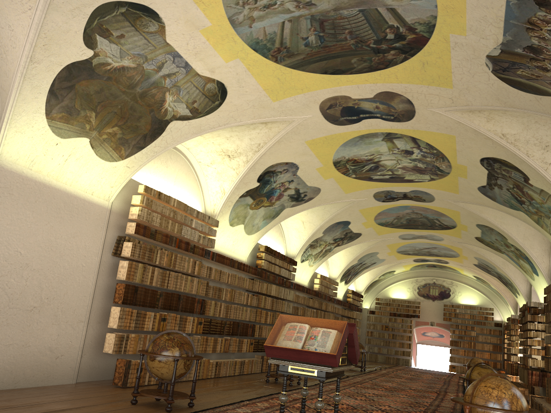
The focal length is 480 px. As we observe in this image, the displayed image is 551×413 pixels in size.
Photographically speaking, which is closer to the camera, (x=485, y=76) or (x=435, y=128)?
(x=485, y=76)

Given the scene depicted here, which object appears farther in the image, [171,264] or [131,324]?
[171,264]

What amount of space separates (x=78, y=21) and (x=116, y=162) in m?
3.64

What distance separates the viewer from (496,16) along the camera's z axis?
7588mm

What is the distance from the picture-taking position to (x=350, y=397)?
45.0ft

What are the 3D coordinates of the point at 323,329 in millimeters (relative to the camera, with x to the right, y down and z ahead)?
(817, 1924, 8093)

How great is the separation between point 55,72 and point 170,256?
223 inches

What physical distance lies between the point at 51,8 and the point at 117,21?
108 cm

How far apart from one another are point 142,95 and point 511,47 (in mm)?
7213

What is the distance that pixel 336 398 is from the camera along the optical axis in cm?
874

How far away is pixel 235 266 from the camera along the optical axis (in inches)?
652

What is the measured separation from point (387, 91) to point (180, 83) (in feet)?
15.8

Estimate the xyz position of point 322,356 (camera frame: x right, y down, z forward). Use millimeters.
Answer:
(754, 2255, 7638)

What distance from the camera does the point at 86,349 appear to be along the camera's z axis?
11.0 m

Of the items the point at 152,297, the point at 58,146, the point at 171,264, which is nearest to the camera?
the point at 58,146

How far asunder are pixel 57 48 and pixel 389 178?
1222 centimetres

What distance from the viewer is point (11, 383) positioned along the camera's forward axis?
912 cm

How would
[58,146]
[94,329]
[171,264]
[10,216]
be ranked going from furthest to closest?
1. [171,264]
2. [94,329]
3. [58,146]
4. [10,216]

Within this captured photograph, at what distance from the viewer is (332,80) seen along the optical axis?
36.6 feet

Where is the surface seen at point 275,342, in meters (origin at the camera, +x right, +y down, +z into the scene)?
(0.00, 2.13, 8.00)

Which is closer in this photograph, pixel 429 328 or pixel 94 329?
pixel 94 329

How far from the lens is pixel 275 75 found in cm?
1090

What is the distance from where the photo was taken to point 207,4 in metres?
8.61
